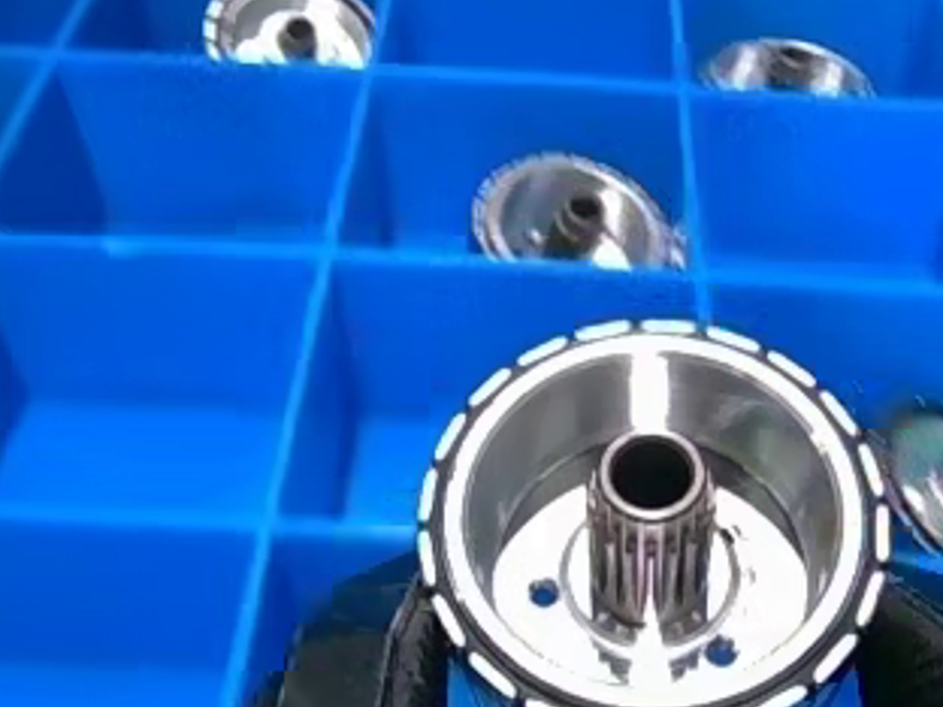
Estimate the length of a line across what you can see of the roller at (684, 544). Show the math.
True size ≈ 3.6 cm
Opposite edges: (459, 657), (873, 450)
Size in pixels = sqrt((873 - 459)^2 + (657 - 450)^2) = 463 px
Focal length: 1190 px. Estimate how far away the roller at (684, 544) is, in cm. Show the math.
Depth = focal length * true size / size in pixels = 1190 * 3.6 / 463 = 9.3 cm
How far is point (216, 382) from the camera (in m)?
0.186
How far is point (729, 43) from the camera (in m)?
0.242
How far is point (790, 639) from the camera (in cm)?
8.4
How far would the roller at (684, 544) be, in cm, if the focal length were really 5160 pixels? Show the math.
Depth = focal length * true size / size in pixels = 5160 * 3.6 / 463 = 40.1 cm
